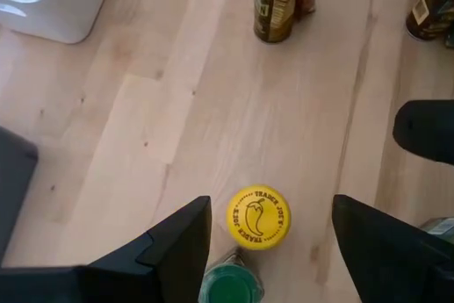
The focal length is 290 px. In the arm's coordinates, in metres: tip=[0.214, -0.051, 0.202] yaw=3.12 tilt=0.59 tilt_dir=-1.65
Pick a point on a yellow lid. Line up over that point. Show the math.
Yellow lid: at (257, 218)
Going straight down, the gripper lands at: (250, 220)
Error right in the image ≈ 0.005 m
Error up in the image ≈ 0.002 m
Image right, in the arm's axes = (cos(yaw), sin(yaw)) = (cos(3.12), sin(3.12)) = (-1.000, 0.022)
Image up, in the arm's axes = (-sin(yaw), cos(yaw)) = (-0.022, -1.000)
Move = error right × image right + error up × image up = 0.005 × (-1.000, 0.022) + 0.002 × (-0.022, -1.000) = (-0.005, -0.002) m
Goal = tip + move = (0.214, -0.051) + (-0.005, -0.002) = (0.209, -0.053) m
Length of the move = √((-0.005)² + (-0.002)²) = 0.005 m
Lined up already (within 0.02 m)? 0.005 < 0.02, so yes
